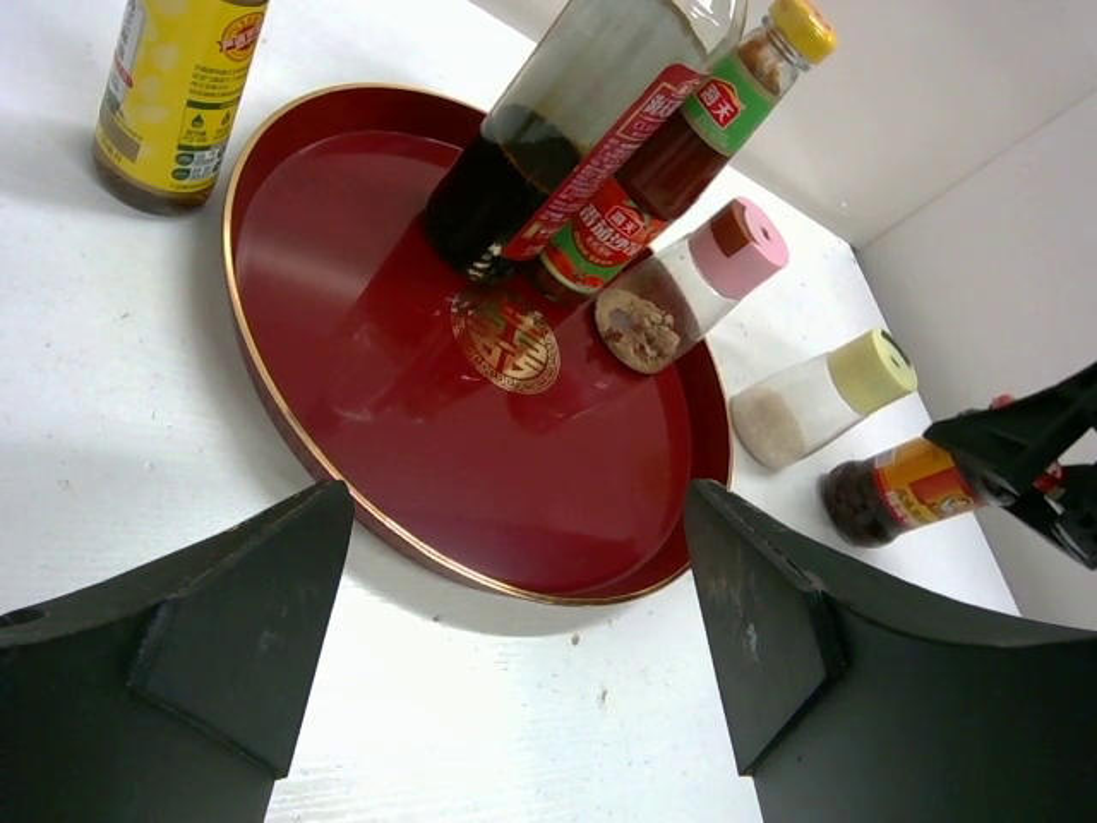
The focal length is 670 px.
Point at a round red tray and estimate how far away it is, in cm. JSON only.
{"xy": [492, 441], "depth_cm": 32.2}
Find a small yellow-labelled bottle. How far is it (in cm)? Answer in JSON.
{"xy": [180, 64], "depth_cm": 22.0}
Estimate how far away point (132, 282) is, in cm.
25.2
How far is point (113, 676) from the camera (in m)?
0.067
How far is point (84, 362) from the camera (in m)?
0.228
